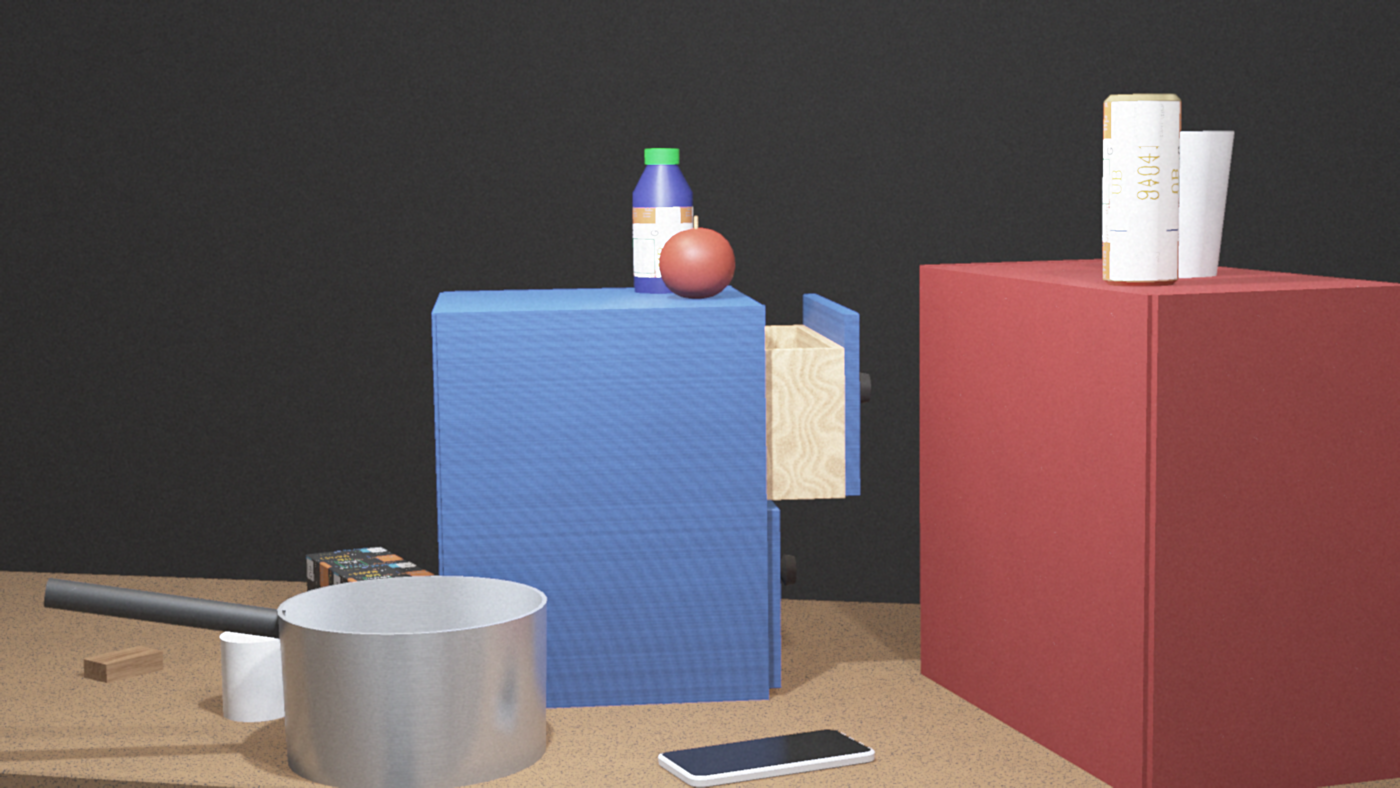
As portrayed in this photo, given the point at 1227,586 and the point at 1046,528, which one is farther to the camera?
the point at 1046,528

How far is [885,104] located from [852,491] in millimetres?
2622

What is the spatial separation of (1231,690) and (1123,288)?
0.287 meters

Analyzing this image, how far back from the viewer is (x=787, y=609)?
204.5 centimetres

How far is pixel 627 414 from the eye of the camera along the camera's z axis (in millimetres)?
1673

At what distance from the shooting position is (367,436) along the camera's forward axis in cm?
440.5

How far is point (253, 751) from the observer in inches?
62.39

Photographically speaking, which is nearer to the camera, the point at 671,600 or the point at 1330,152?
the point at 671,600

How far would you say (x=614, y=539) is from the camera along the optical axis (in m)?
1.684

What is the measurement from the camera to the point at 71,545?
4491 mm

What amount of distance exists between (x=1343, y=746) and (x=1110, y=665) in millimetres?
174

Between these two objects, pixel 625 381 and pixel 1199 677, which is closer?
pixel 1199 677

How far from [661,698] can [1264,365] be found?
574mm

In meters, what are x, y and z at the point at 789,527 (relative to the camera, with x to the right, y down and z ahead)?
(0.187, 0.279, 4.350)

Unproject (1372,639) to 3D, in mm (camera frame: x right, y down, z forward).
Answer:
(471, 172, 1460)

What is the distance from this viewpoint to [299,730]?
1.511m

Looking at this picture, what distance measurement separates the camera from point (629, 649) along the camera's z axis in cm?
169.6
